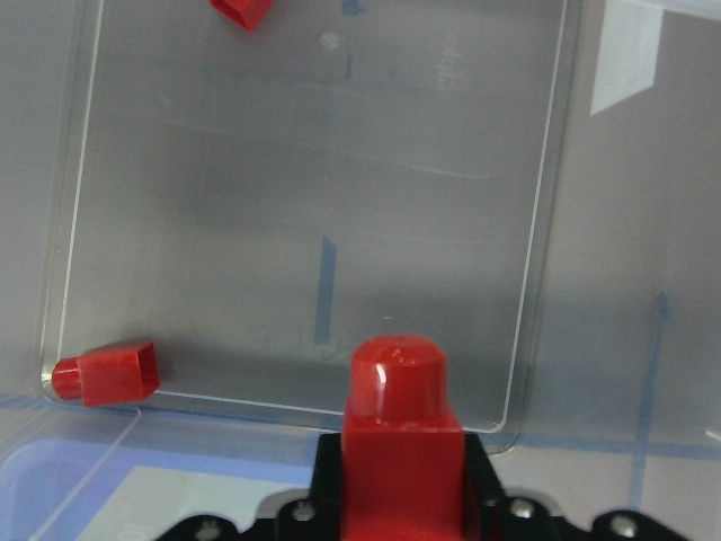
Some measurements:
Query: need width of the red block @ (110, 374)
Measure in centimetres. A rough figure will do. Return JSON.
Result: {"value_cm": 3}
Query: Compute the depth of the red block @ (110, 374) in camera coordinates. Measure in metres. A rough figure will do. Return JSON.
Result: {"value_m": 0.32}
